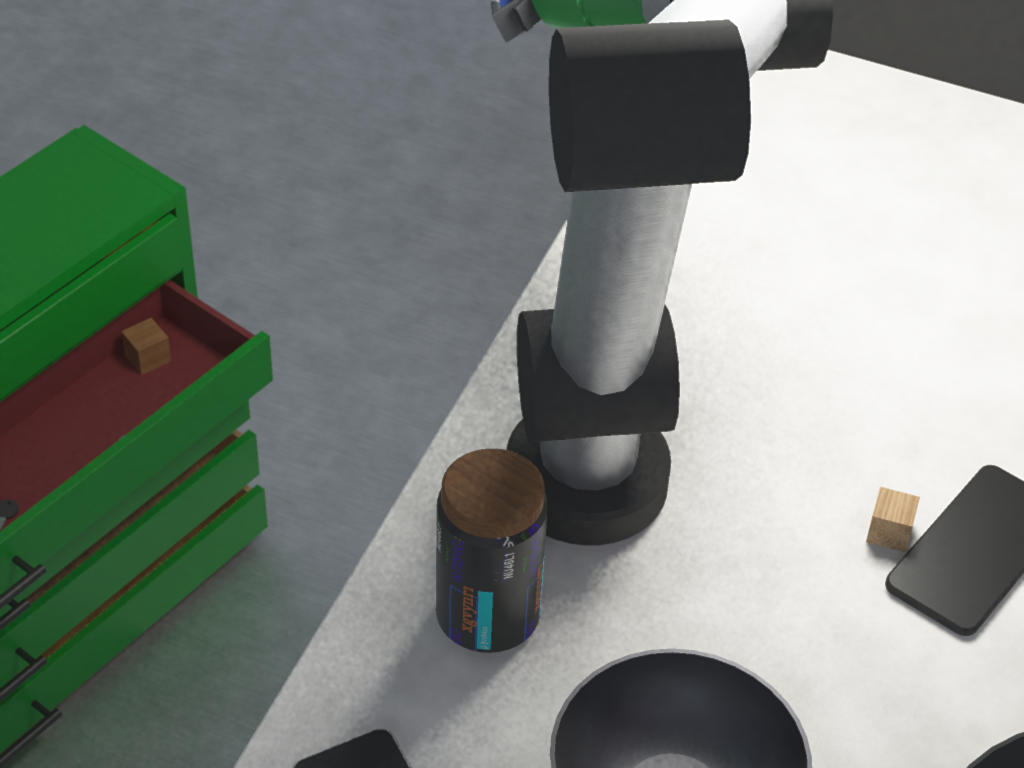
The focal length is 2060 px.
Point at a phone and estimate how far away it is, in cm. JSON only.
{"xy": [966, 554], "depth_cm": 145.1}
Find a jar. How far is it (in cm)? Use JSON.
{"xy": [490, 550], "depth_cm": 130.3}
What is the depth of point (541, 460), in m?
1.463
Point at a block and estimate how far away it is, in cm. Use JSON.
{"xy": [892, 519], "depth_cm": 144.4}
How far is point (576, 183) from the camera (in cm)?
113.3
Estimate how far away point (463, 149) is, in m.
3.017
